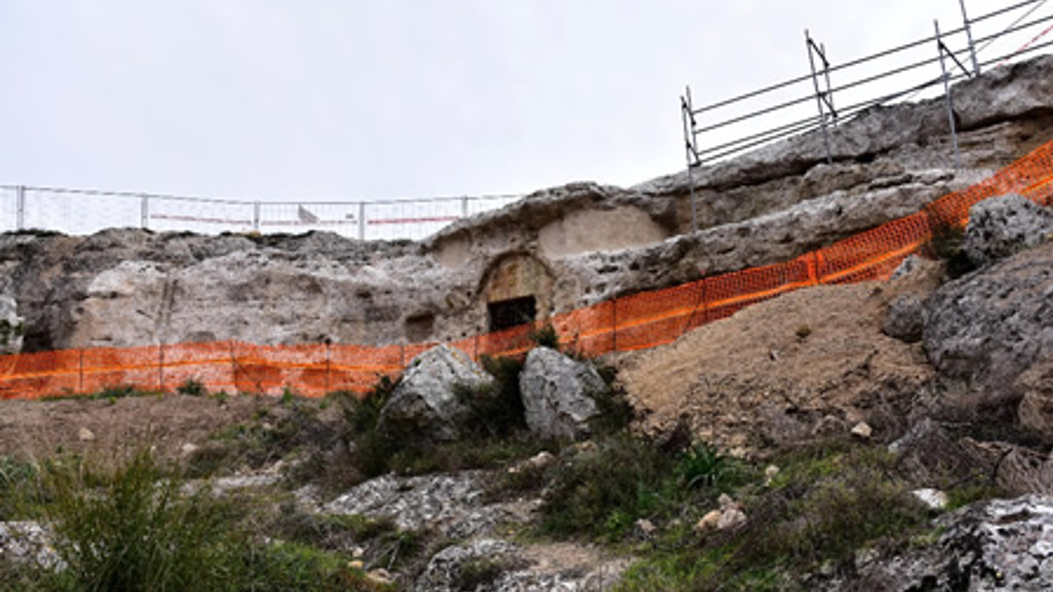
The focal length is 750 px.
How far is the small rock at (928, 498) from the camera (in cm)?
395.9
